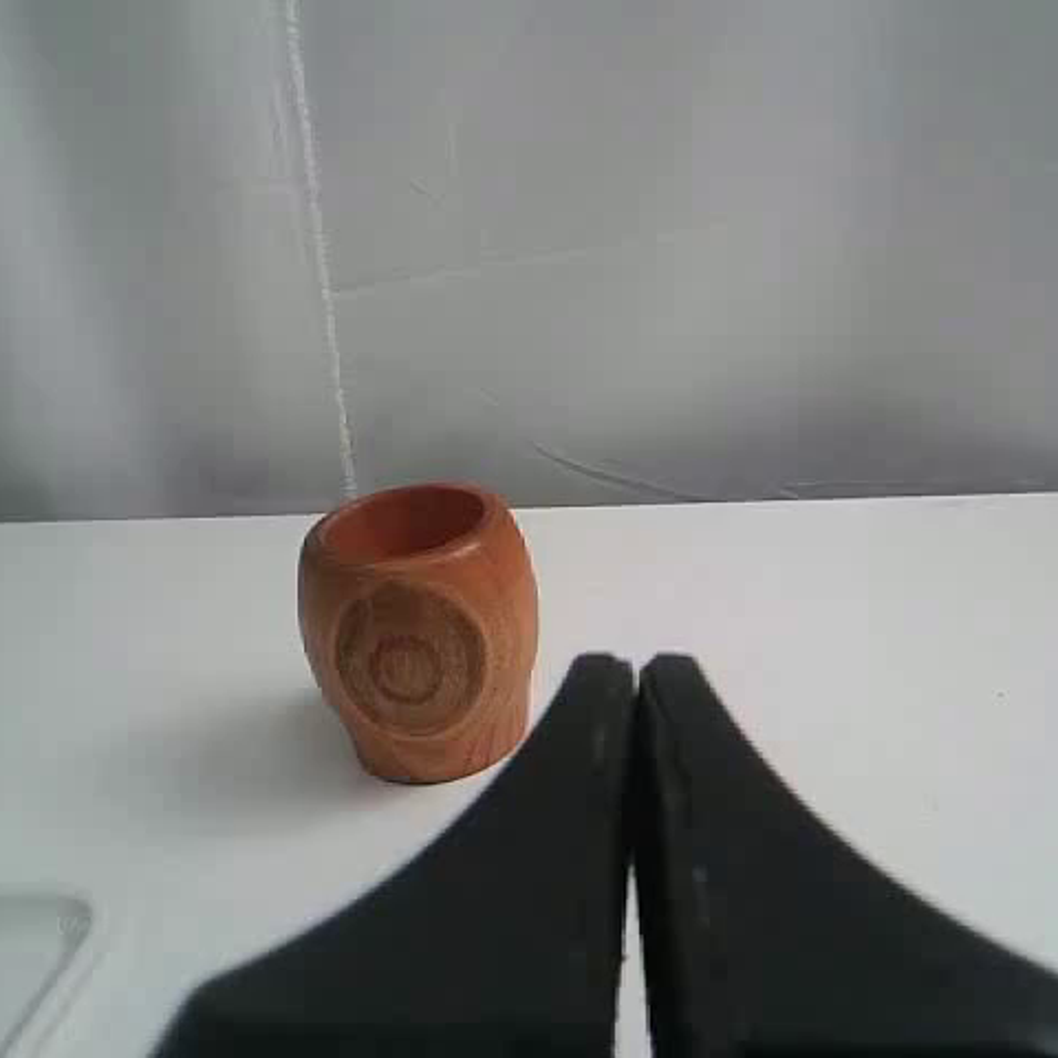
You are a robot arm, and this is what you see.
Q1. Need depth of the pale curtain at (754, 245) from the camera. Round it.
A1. ~78 cm.

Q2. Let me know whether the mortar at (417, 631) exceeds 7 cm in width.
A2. Yep.

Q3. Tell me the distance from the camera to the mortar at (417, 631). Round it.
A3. ~45 cm.

